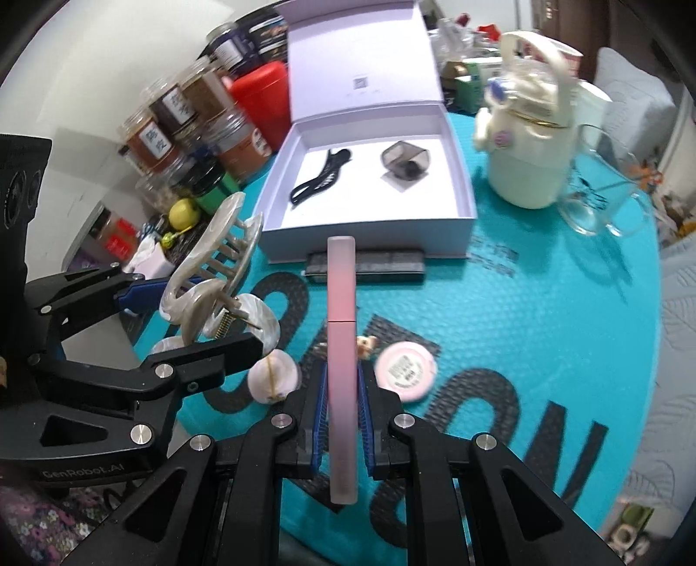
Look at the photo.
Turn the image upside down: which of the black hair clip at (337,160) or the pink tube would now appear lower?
the black hair clip
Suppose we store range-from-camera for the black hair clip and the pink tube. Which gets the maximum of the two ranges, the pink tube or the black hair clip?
the black hair clip
